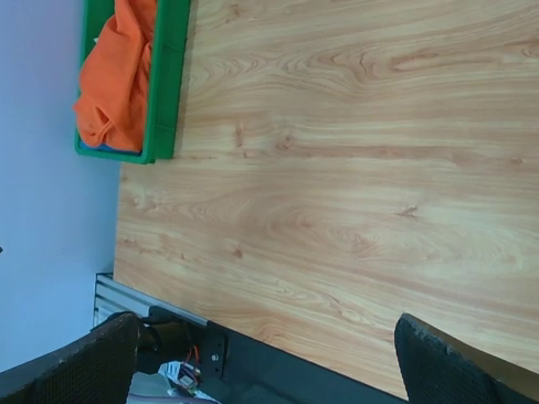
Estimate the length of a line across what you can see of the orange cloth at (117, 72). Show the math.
Actual size ≈ 10.7 cm
Edge pixels: (82, 69), (148, 76)
Size in pixels = √((148 - 82)² + (76 - 69)²) = 66 px
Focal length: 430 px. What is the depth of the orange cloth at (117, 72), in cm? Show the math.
Depth = focal length · actual size / size in pixels = 430 · 10.7 / 66 = 69.7 cm
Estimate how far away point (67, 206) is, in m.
0.835
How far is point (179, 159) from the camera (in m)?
0.713
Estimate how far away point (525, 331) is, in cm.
39.1
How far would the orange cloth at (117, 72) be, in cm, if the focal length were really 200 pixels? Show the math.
Depth = focal length · actual size / size in pixels = 200 · 10.7 / 66 = 32.4 cm
